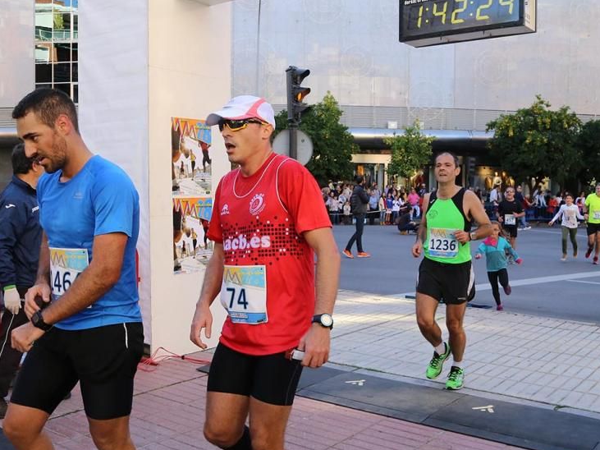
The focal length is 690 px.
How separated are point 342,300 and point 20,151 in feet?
23.2

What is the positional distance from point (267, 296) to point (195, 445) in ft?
6.97

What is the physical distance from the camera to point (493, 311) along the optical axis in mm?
10426

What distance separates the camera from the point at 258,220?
9.87 ft

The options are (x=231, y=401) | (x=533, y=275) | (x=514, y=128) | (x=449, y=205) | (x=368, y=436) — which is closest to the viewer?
(x=231, y=401)

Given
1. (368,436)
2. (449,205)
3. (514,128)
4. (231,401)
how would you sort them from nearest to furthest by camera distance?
(231,401), (368,436), (449,205), (514,128)

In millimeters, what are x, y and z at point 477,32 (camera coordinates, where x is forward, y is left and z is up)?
(6499, -1619, 1760)

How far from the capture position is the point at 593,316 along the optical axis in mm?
10468

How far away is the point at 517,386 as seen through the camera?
633cm

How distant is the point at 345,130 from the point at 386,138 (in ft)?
21.2

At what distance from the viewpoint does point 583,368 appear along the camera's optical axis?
7.07m

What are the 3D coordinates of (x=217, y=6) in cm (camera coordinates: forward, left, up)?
(754, 90, 235)

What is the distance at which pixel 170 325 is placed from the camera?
6964mm

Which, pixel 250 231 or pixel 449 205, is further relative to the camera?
pixel 449 205

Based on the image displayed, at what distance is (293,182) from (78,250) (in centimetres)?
98

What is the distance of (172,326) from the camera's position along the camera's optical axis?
6.99 meters

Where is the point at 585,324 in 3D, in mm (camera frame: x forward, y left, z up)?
(9395, -3802, -1334)

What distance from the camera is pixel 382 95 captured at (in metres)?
47.2

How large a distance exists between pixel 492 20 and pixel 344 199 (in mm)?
27884

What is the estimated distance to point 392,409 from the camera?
555cm

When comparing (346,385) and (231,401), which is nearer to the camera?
(231,401)

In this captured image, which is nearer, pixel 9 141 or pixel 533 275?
pixel 533 275

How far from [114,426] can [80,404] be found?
277 centimetres
